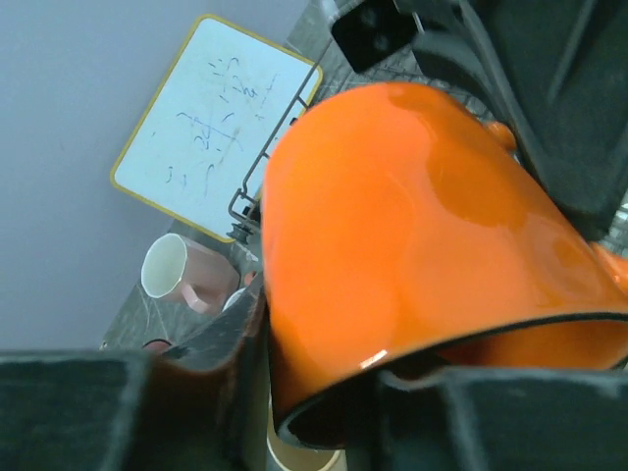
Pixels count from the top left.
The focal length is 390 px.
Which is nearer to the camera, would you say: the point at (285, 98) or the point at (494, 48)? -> The point at (494, 48)
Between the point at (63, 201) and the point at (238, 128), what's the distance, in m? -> About 0.276 metres
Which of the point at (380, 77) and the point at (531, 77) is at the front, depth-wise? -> The point at (531, 77)
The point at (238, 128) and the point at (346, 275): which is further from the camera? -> The point at (238, 128)
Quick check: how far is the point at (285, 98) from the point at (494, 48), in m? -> About 0.477 metres
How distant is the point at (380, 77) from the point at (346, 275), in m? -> About 0.513 metres
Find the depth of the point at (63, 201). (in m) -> About 0.551 metres
